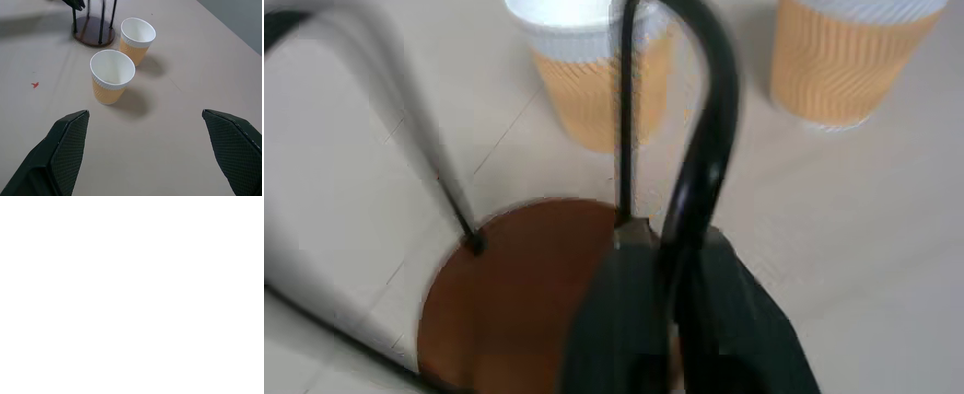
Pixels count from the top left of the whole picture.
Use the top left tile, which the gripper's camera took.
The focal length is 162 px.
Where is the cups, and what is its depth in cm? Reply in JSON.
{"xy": [113, 75], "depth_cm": 33.0}
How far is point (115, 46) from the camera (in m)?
0.405
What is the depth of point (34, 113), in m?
0.272
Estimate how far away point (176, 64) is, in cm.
43.3
